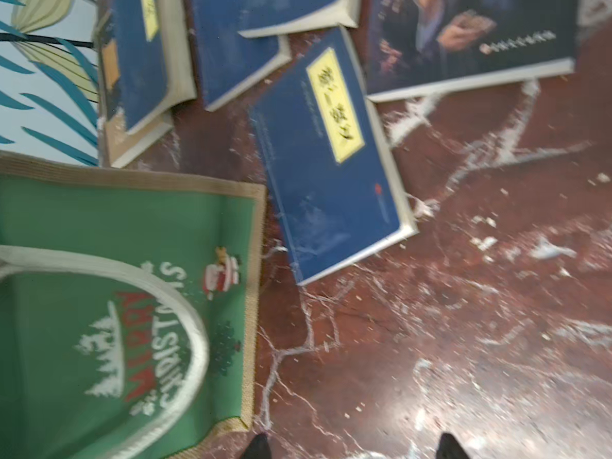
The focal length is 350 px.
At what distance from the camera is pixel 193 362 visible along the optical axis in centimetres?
30.1

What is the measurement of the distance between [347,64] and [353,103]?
3.2 centimetres

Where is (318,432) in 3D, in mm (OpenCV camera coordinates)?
(14, 185, 328)

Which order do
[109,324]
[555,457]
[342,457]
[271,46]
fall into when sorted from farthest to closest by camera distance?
[271,46]
[342,457]
[109,324]
[555,457]

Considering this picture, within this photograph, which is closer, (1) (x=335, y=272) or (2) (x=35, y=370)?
(2) (x=35, y=370)

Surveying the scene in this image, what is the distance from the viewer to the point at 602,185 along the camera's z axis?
0.642 feet

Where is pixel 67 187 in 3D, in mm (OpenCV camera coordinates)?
(-154, -24, 252)

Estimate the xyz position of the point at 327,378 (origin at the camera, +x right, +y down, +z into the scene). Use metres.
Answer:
(0.022, 0.133, 0.324)

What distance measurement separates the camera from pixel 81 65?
2.258 feet

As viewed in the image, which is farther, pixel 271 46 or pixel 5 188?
pixel 271 46

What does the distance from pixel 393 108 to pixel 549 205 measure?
14.1 cm

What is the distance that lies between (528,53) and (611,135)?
69 millimetres

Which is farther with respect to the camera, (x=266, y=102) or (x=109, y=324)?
(x=266, y=102)

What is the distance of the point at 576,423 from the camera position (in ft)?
0.647

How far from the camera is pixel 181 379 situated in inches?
12.06

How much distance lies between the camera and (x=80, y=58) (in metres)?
0.687

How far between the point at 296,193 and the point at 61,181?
176mm

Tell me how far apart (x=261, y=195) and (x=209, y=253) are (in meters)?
0.081

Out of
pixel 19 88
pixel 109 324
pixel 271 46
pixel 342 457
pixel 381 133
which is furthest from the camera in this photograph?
pixel 19 88

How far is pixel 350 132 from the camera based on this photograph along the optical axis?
0.301 metres

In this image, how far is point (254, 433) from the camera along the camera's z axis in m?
0.385

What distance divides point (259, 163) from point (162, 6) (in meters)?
0.229

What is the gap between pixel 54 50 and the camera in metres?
0.658
